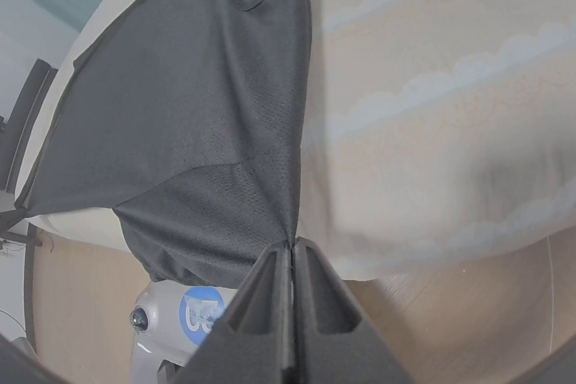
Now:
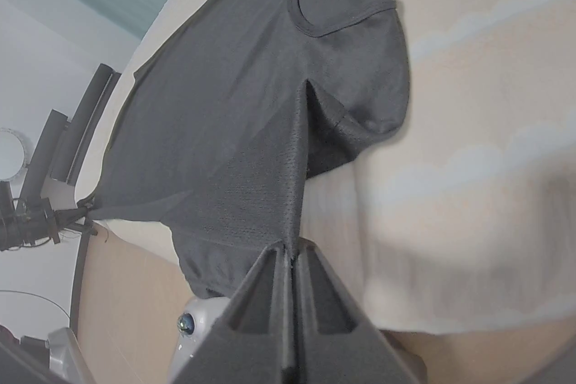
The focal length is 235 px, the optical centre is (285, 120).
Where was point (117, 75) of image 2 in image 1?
[54, 71]
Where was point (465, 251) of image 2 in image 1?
[370, 184]
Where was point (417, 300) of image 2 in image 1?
[334, 233]
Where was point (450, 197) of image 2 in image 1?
[352, 138]
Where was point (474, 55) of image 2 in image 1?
[376, 24]
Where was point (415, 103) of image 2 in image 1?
[323, 65]
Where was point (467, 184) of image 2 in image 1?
[367, 126]
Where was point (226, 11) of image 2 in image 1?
out of view
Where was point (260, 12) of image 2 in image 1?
out of view
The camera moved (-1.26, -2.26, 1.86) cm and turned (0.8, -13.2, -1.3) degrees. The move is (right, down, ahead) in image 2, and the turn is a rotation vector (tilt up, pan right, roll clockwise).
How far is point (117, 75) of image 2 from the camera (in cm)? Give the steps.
Same point in image 1: (54, 71)
Lens distortion: too large to triangulate
Estimated depth ≈ 207.8 cm
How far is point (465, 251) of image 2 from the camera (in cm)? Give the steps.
Same point in image 1: (370, 184)
Lens distortion: too large to triangulate
Estimated depth ≈ 7.7 cm
